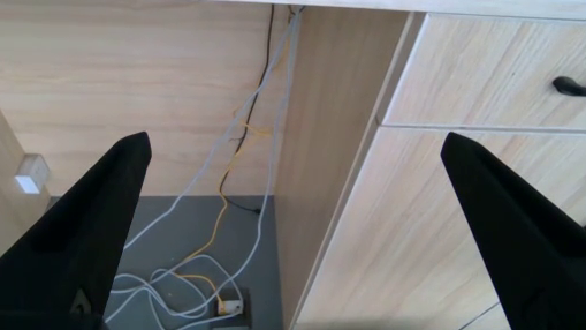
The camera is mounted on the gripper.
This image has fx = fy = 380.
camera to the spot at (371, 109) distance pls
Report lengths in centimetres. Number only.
41.6

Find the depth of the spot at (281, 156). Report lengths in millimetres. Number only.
1105

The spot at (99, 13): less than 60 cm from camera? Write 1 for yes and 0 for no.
0

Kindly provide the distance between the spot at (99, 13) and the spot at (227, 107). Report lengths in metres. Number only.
0.362

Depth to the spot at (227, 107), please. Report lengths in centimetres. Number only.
100.4

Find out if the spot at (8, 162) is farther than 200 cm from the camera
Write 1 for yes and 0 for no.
0

